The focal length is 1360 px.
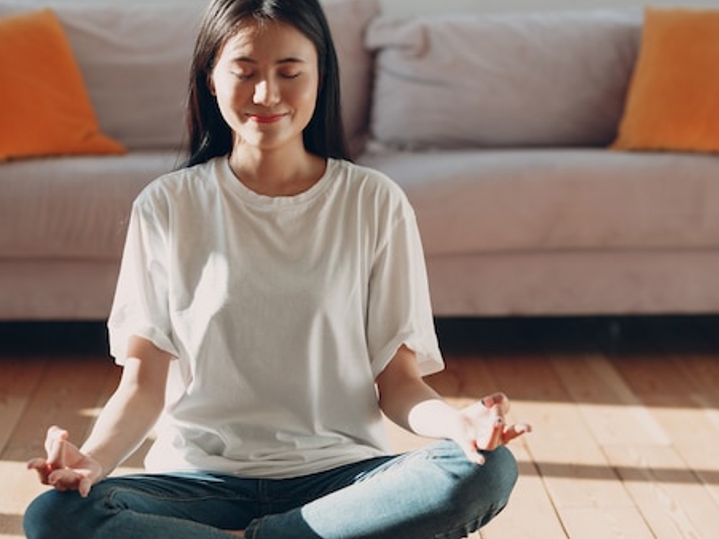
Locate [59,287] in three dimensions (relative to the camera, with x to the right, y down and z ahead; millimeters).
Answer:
(-671, 41, 3077)

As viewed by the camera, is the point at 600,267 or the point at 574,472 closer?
the point at 574,472

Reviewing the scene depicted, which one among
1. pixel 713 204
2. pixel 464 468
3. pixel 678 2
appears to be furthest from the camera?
pixel 678 2

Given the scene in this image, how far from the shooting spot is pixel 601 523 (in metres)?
2.20

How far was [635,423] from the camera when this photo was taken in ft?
8.94

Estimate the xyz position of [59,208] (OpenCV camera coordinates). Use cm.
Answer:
(-66, -13, 302)

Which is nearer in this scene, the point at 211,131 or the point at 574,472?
the point at 211,131

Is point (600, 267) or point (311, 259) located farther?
point (600, 267)

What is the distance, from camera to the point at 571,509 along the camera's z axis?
89.4 inches

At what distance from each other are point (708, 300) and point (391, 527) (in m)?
1.60

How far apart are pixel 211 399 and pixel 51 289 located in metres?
1.30

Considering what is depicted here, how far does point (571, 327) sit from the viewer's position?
137 inches

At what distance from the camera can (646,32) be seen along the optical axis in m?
3.45

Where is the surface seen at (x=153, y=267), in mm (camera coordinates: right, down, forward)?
(-287, -3, 1917)

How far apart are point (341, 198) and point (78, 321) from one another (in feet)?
5.83

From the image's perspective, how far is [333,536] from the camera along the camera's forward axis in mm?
1786

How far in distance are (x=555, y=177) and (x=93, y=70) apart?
124cm

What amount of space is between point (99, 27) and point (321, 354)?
1946 millimetres

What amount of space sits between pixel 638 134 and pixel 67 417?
1.51 m

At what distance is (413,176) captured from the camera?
10.2 ft

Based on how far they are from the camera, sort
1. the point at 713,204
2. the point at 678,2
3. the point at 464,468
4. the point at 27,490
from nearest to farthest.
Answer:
the point at 464,468 → the point at 27,490 → the point at 713,204 → the point at 678,2

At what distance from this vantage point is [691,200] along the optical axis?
3.08 m

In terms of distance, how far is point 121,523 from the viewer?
1.71 m
